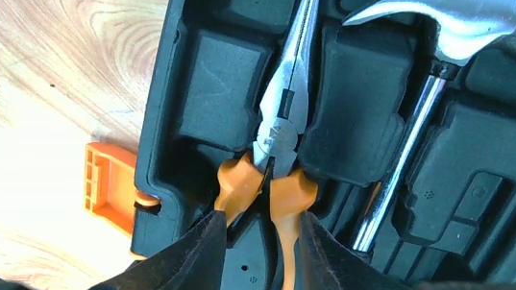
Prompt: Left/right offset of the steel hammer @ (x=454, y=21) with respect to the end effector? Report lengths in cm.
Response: 6.0 cm right

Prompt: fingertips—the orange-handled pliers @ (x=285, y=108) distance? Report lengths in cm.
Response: 4.8 cm

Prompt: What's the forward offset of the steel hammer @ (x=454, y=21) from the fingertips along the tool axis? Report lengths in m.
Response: 0.027 m

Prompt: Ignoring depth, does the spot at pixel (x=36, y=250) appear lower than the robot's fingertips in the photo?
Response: yes

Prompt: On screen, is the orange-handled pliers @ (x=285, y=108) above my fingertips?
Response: yes

